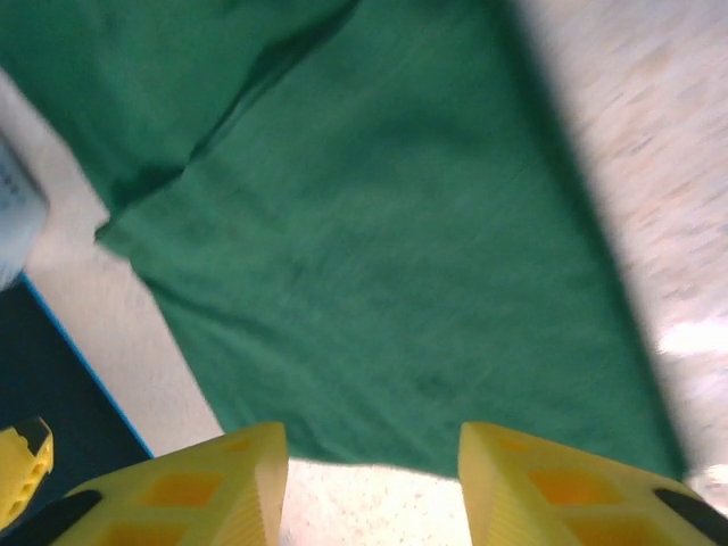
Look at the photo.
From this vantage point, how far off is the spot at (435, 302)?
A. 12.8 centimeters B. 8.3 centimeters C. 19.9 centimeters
C.
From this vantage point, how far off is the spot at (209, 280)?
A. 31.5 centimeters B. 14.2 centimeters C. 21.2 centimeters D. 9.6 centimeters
A.
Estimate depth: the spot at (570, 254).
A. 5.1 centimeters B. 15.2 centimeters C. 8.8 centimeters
B.
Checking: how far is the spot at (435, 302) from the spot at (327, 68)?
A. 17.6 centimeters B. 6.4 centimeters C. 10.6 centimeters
C.
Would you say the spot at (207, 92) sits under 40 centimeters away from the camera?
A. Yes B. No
A.
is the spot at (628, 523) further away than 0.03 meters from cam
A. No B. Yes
B.
